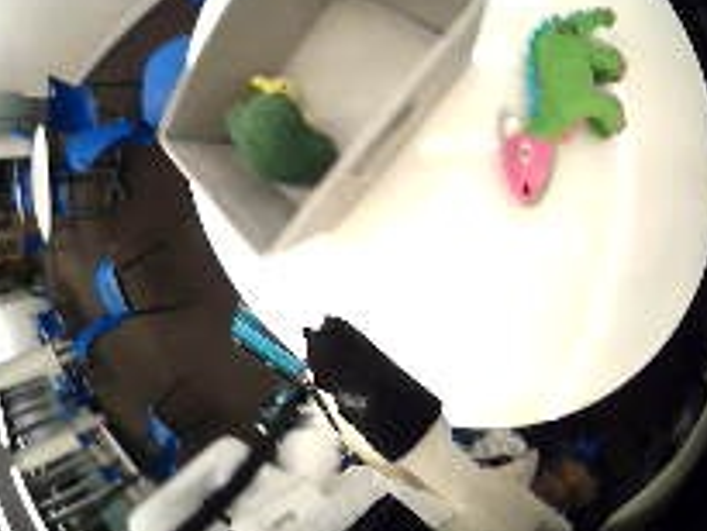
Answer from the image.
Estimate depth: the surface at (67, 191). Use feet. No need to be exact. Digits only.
5

